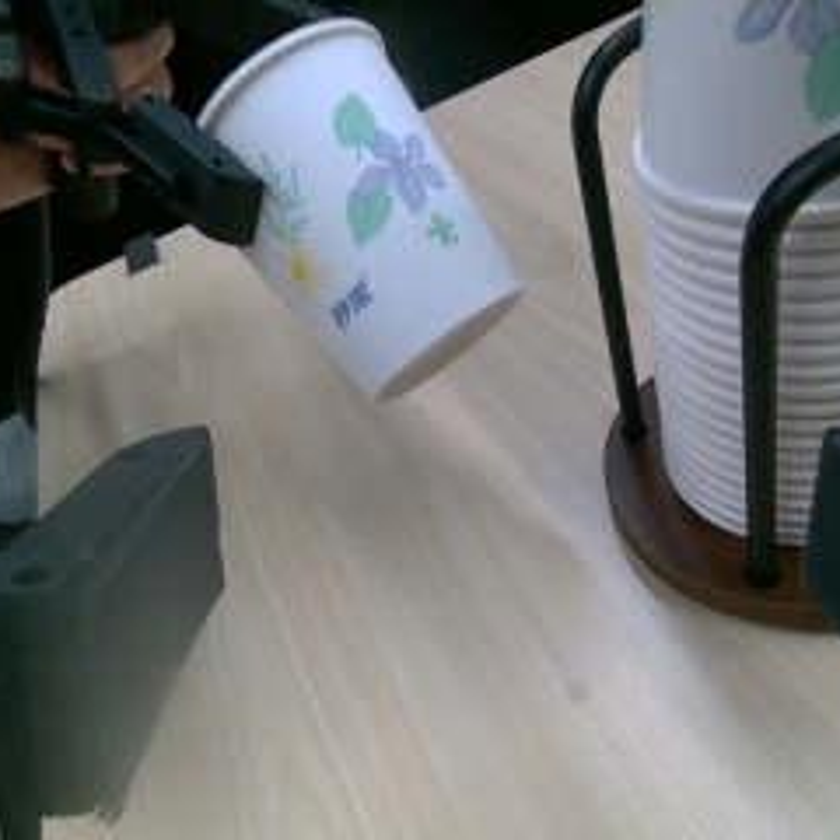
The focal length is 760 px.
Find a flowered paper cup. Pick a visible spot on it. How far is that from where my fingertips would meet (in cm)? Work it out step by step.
Where the fingertips would meet: at (503, 463), depth ≈ 11.2 cm
Flowered paper cup: at (376, 253), depth ≈ 18.6 cm
Ahead = object depth - fingertip depth = 18.6 - 11.2 = 7.4 cm
Right of the fingertips ≈ -2.5 cm
Down from the fingertips ≈ -4.7 cm
Straight-line distance = sqrt(ahead^2 + right^2 + down^2) = sqrt(7.4^2 + (-2.5)^2 + (-4.7)^2) = 9.1 cm
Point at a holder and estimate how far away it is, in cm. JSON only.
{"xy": [736, 572], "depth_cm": 19.9}
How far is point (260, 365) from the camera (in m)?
0.355
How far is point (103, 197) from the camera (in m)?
0.285
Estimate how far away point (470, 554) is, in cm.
24.3
